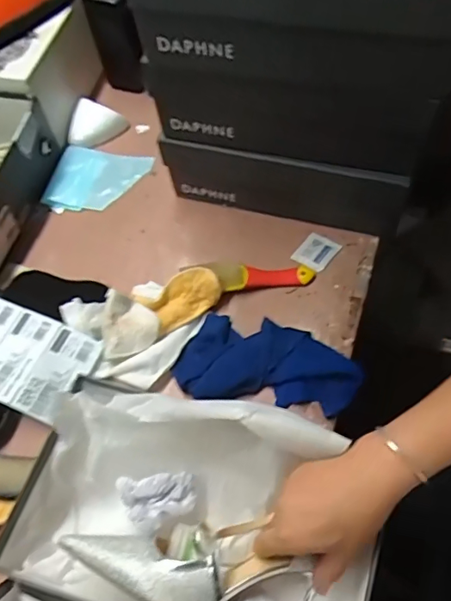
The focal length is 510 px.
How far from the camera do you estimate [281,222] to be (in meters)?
0.658

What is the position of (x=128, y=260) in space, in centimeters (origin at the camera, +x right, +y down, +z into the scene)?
(-12.2, -4.7, 67.7)

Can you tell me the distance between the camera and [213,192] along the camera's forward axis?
67.3cm

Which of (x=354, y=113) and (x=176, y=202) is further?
(x=176, y=202)

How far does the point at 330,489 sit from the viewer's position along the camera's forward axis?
357 mm

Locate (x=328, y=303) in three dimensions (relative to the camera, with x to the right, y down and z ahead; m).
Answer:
(0.120, 0.004, 0.590)

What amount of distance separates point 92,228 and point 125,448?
34.0 cm

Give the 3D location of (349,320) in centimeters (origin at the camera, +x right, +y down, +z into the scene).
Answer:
(14.3, 2.4, 57.5)

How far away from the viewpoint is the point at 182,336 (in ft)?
1.914

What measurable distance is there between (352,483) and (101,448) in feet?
0.741

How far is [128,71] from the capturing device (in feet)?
2.556

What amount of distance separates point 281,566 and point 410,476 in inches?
5.37

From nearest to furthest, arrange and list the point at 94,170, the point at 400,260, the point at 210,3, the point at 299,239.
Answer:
the point at 210,3 → the point at 299,239 → the point at 94,170 → the point at 400,260

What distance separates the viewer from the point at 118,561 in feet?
1.303

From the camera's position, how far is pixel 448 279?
41.31 inches

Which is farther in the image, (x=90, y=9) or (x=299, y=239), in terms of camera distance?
(x=90, y=9)

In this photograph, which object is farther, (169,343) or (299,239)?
(299,239)

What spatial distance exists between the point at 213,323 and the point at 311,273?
134 mm

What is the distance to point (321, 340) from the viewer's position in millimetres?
565

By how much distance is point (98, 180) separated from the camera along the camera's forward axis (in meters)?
0.714

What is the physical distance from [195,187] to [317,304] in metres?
0.223

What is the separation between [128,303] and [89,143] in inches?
11.49

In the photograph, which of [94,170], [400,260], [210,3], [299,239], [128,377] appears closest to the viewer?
[210,3]
